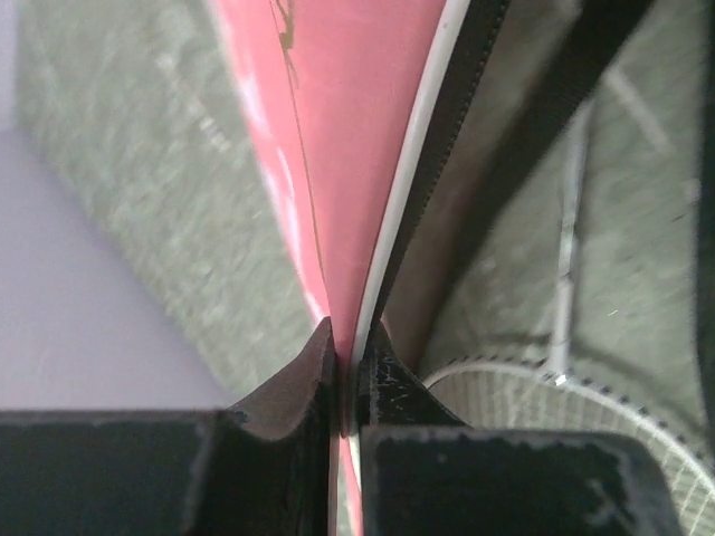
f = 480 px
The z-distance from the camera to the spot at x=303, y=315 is 38.9 centimeters.
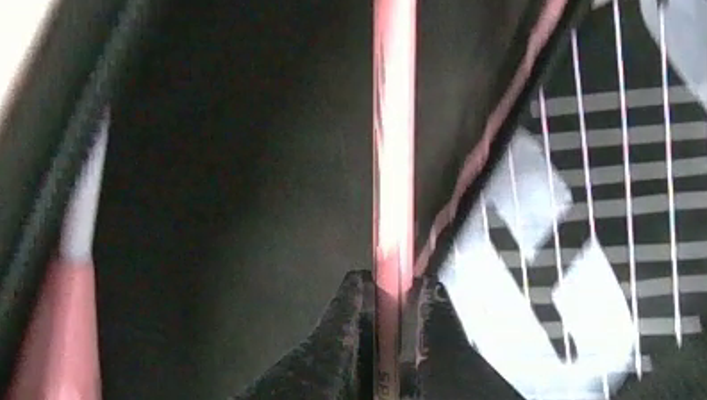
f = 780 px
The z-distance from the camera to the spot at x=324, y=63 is 18.9 centimeters.
